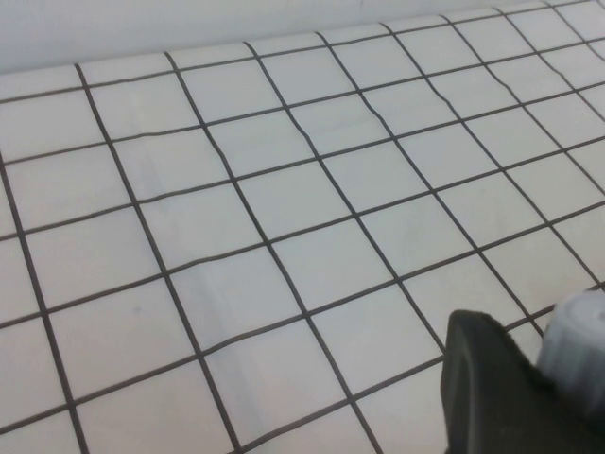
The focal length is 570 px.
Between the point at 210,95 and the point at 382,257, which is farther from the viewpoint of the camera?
the point at 210,95

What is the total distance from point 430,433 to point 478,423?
0.524ft

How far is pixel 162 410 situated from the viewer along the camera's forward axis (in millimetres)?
212

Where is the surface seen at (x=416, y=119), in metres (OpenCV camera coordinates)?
(0.068, -0.065, 0.325)

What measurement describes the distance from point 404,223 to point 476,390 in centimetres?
20.2

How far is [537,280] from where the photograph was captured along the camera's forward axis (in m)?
0.272

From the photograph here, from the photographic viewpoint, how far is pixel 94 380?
215 mm

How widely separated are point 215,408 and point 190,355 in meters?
0.023

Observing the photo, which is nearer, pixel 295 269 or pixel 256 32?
pixel 295 269

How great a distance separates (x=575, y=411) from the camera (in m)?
0.098

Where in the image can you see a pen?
(579, 353)

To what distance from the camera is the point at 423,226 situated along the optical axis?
0.919ft

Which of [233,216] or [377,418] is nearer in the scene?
[377,418]

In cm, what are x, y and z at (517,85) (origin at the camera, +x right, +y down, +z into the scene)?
(13.7, -9.3, 35.9)

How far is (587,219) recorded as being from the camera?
0.988 ft

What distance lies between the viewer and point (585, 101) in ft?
1.185

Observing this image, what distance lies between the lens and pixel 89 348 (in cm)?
22.1

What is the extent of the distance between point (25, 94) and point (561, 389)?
28.1 centimetres
